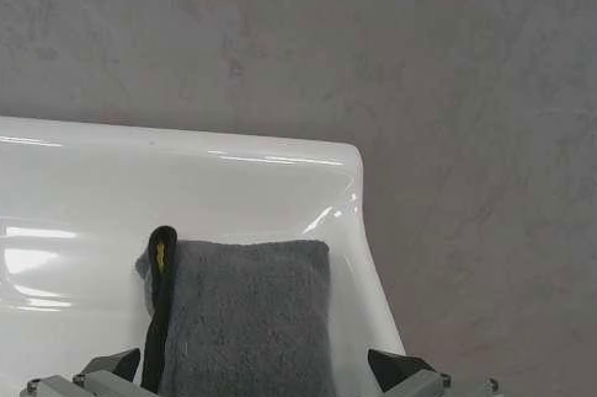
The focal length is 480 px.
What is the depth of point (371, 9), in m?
0.252
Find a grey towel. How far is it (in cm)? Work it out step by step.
Position in the image: (246, 330)
Edges: (169, 320), (326, 320)
Size in pixels = 326 - 169 = 157 px
True size ≈ 7.4 cm
Distance from the camera = focal length · true size / size in pixels = 480 · 7.4 / 157 = 22.6 cm
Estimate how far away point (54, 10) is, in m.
0.243
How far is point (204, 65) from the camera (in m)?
0.268
